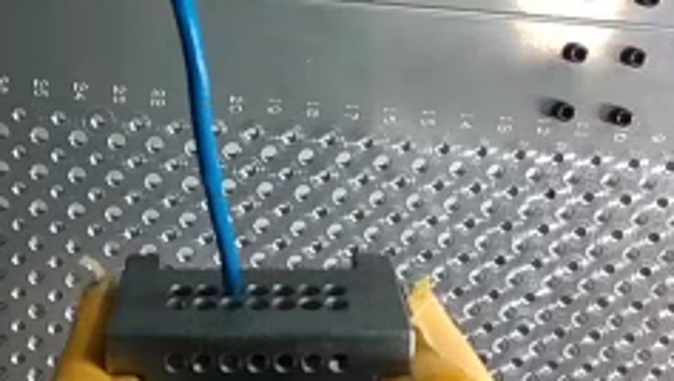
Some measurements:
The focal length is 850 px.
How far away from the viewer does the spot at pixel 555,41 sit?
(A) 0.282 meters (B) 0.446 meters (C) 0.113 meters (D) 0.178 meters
B
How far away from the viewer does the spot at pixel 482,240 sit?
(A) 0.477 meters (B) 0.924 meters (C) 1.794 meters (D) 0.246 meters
A
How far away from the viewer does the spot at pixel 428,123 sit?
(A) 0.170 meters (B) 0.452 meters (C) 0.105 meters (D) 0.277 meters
B
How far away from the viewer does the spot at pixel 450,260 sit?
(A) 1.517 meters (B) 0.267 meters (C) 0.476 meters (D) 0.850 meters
C
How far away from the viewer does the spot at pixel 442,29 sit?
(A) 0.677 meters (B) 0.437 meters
B
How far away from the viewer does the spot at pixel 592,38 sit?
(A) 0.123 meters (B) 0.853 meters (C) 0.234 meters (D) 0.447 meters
D
